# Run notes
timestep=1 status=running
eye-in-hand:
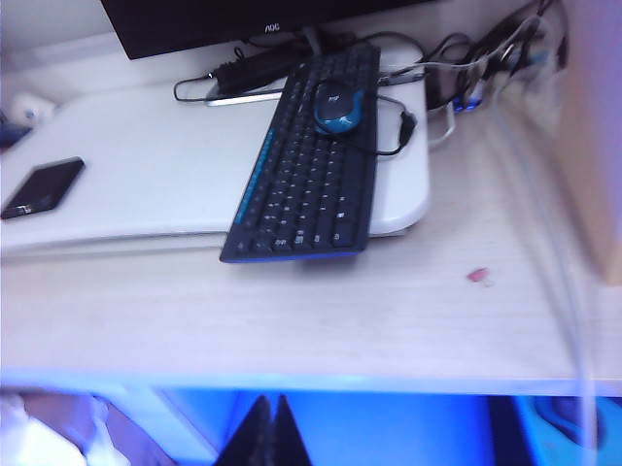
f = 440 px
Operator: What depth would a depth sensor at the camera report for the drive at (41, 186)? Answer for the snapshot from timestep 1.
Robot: 62.8 centimeters
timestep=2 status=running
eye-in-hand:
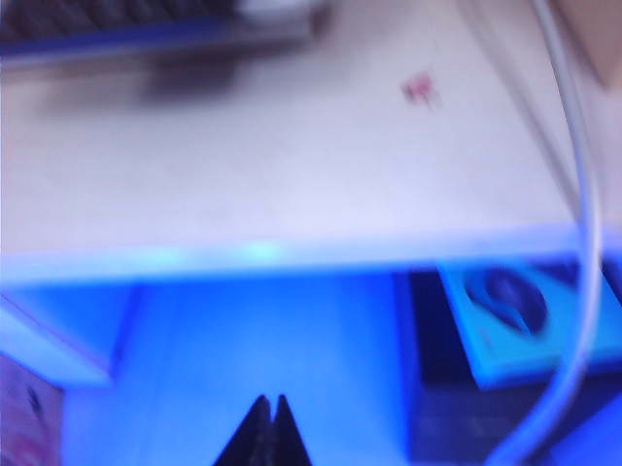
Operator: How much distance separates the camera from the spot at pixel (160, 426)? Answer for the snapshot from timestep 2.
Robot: 72.0 centimeters
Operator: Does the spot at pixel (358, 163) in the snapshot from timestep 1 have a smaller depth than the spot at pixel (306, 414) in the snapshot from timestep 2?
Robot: yep
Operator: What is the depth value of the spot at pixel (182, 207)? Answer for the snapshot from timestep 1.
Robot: 53.1 centimeters
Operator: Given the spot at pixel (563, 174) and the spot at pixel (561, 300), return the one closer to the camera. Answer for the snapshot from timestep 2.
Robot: the spot at pixel (563, 174)
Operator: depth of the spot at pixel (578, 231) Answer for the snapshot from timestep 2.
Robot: 20.9 centimeters
